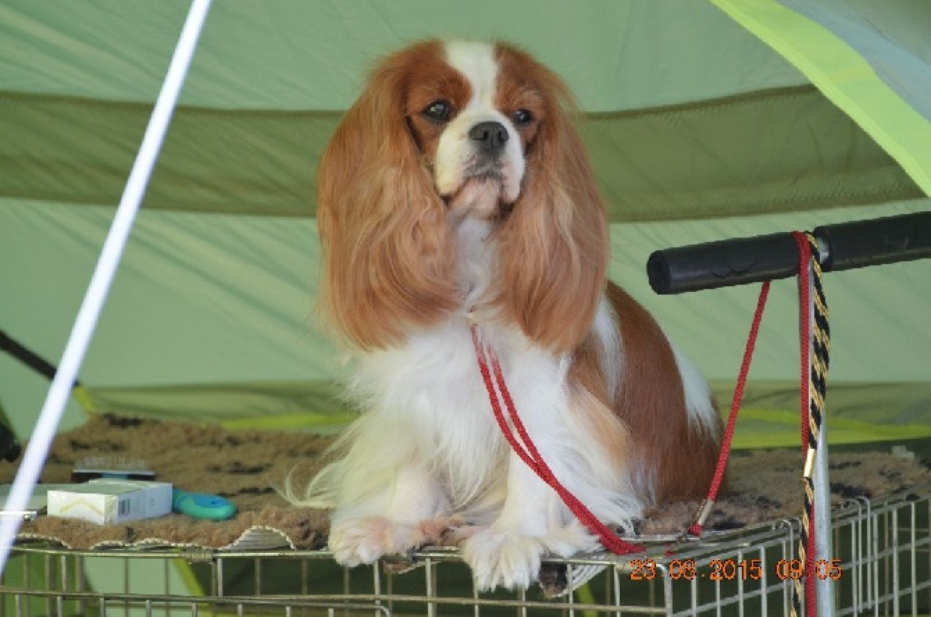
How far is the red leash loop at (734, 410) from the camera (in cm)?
250.1
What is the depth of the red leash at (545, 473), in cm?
261.2
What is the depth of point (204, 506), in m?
2.836
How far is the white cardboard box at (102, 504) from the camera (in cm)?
280.3
